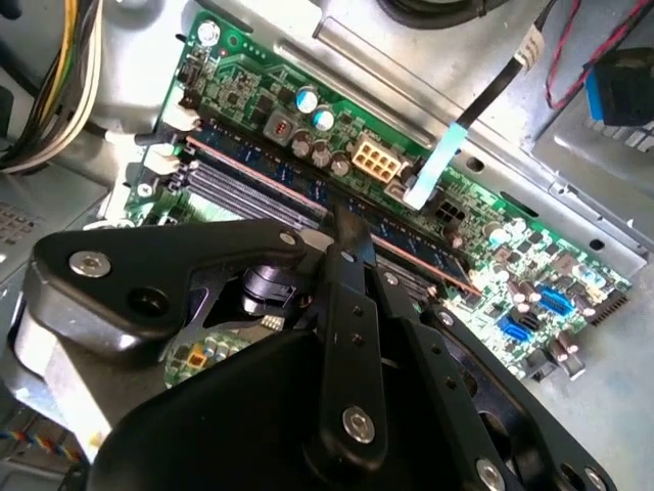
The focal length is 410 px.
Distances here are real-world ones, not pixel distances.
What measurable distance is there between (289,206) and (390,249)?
1.93 inches

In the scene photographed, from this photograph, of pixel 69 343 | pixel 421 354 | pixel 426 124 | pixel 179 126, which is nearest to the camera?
pixel 69 343

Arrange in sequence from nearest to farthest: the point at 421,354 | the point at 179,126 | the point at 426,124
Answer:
the point at 421,354 → the point at 179,126 → the point at 426,124

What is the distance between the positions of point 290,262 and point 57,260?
57mm

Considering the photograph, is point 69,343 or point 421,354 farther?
point 421,354

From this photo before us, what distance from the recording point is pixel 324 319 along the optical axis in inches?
3.39

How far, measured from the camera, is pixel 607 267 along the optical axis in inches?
8.23

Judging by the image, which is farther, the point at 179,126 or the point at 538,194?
the point at 538,194

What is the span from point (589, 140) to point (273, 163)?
0.123m

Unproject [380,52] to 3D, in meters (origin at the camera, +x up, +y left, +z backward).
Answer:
(0.080, -0.023, -0.168)

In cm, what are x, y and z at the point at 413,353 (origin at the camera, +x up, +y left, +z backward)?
(-2.3, -1.9, -8.7)

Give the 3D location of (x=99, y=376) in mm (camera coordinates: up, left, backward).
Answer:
(-21, 36, -63)

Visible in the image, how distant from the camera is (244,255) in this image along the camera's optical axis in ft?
0.317

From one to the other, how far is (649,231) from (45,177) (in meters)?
0.226

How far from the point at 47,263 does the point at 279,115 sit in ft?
0.372

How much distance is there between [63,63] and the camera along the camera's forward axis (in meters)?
0.155

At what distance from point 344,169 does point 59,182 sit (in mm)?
125

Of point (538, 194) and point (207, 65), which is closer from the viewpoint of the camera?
point (207, 65)

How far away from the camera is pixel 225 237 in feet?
0.322

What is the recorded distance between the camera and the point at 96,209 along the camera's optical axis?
0.179 meters

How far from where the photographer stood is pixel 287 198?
0.599 feet

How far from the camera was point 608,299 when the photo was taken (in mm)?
214

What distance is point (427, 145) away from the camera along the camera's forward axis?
180mm
